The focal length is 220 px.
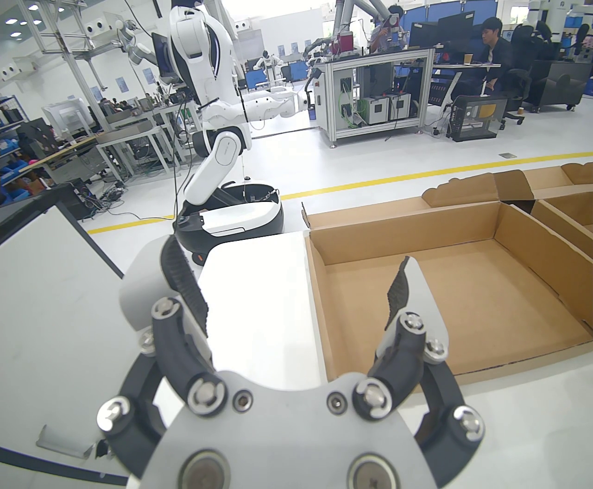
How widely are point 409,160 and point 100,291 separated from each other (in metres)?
2.61

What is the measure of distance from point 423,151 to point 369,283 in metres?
2.66

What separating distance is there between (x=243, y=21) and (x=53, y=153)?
13.310ft

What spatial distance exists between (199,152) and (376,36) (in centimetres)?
304.1

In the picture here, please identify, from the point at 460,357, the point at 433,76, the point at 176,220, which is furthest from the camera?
the point at 433,76

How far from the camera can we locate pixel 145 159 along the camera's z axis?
11.508 feet

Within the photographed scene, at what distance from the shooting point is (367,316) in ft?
0.96

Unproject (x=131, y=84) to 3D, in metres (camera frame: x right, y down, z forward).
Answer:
(-3.108, -3.219, 4.100)

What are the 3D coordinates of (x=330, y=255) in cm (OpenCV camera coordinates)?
(6.9, 1.4, 37.5)

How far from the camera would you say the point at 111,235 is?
7.066 ft

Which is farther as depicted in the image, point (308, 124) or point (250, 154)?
point (308, 124)

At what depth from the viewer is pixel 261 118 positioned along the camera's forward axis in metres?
0.98

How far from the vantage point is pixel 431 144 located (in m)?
2.45

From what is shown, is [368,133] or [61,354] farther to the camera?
[368,133]

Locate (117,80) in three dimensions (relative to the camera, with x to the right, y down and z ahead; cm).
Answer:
(-338.6, -327.9, 405.0)

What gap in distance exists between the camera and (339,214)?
58.8cm

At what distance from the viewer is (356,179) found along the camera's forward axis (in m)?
2.12

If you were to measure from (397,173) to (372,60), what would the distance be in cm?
140.1

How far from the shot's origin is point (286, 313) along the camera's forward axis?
33.4 cm

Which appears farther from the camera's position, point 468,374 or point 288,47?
point 288,47

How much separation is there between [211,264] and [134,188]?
3315mm

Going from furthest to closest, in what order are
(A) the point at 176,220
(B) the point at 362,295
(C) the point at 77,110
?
1. (C) the point at 77,110
2. (A) the point at 176,220
3. (B) the point at 362,295

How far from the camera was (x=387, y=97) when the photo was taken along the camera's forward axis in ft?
8.42
